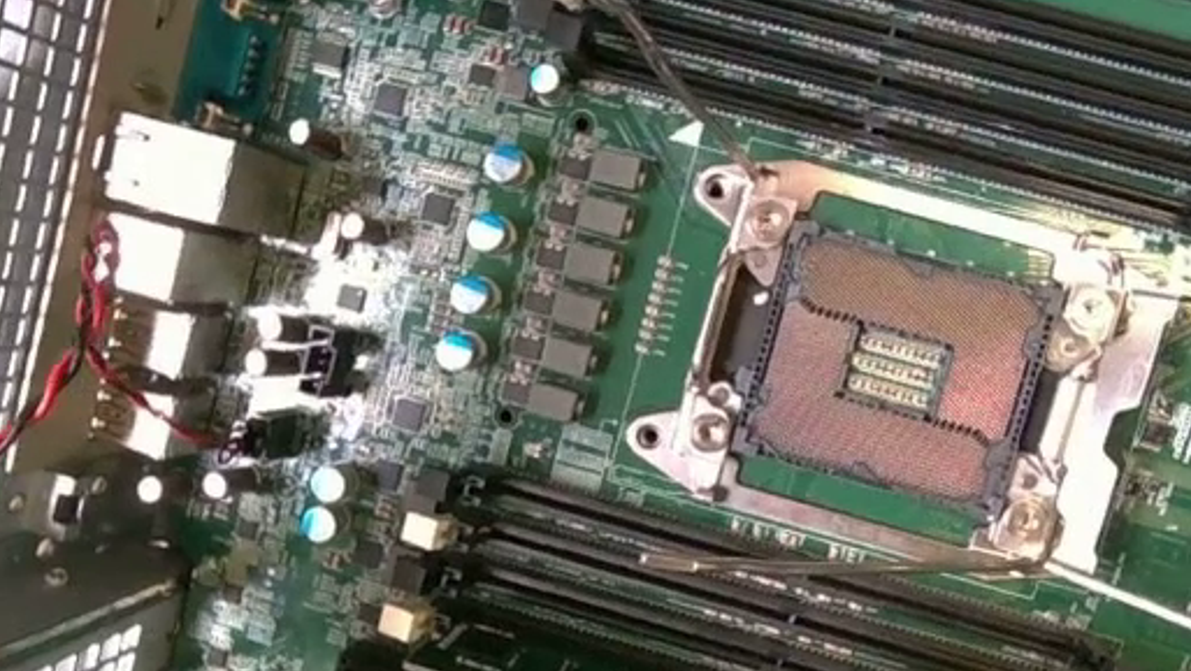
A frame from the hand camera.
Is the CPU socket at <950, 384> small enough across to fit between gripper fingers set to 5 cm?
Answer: no
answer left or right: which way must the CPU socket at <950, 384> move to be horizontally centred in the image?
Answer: left
